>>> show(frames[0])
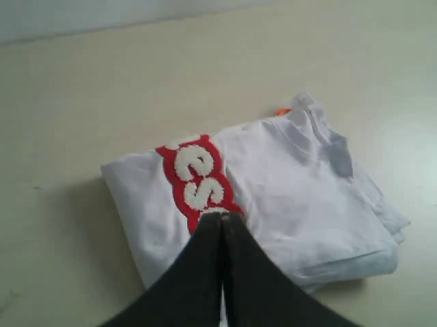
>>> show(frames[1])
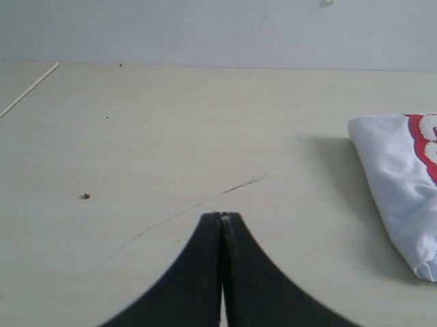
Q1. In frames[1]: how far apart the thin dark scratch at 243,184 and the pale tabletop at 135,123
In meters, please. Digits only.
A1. 0.205

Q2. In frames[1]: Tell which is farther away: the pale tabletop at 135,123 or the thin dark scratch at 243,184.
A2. pale tabletop

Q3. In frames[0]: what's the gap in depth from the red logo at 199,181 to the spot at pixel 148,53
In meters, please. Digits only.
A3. 0.143

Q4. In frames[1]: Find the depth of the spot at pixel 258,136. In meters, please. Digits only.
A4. 0.476

